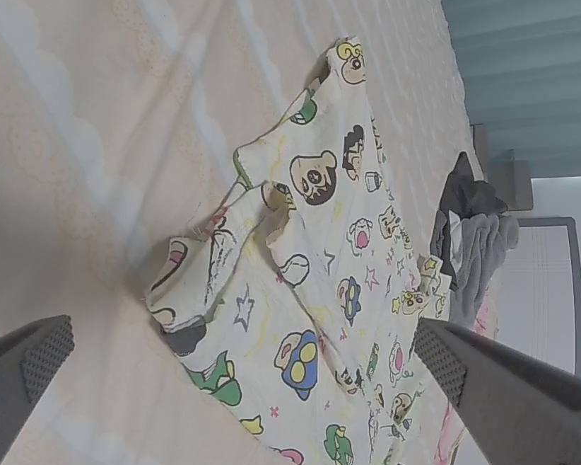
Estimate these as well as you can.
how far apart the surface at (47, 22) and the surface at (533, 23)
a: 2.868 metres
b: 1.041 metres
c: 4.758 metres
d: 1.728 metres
d: 1.728 metres

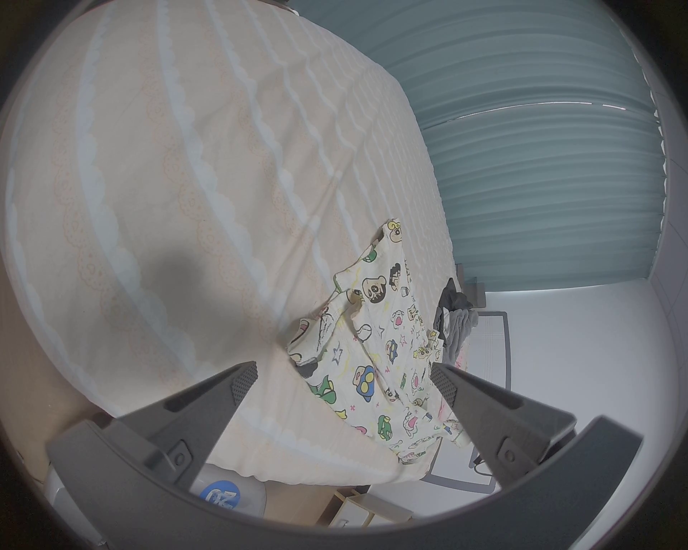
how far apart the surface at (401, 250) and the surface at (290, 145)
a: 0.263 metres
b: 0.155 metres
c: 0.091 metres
a: 0.263 metres

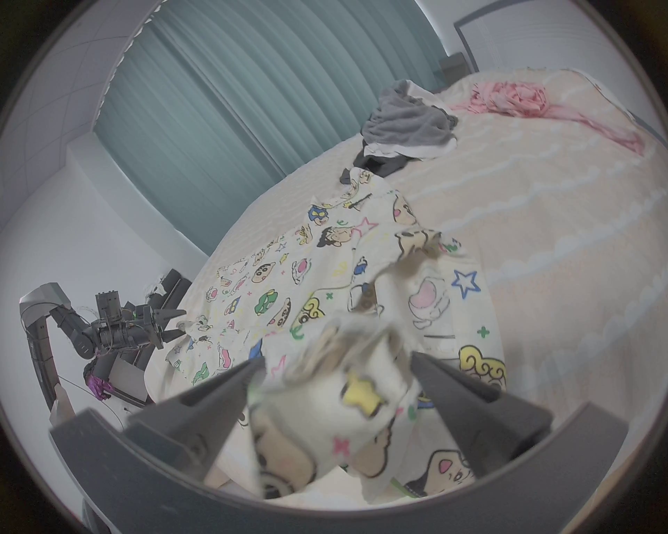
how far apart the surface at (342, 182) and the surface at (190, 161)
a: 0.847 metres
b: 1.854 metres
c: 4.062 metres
b: 1.854 metres

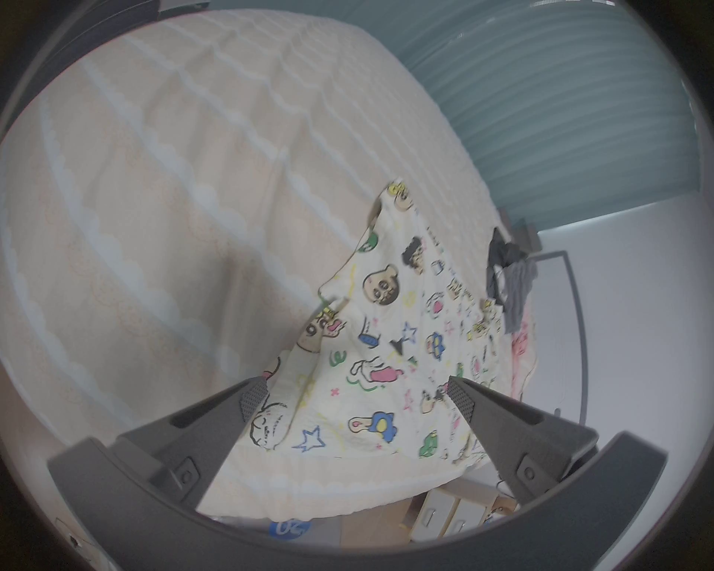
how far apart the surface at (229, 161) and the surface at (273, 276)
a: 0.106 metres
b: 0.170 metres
a: 0.106 metres

